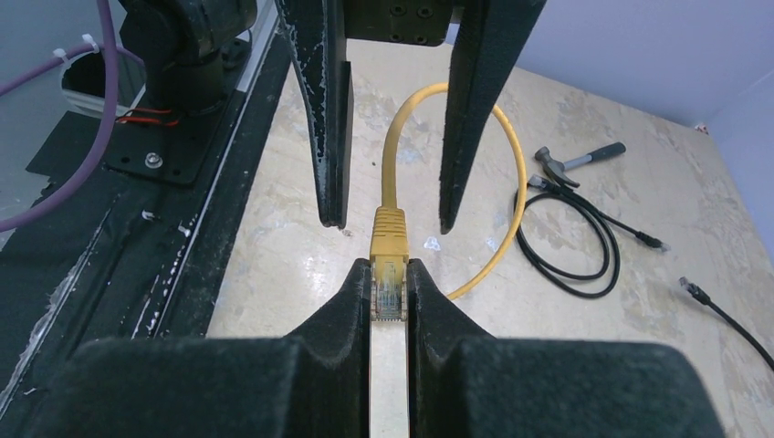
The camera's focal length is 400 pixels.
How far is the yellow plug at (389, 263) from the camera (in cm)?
13.7
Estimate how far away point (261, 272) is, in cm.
33.0
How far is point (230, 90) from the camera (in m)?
0.403
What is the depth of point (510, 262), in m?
0.414
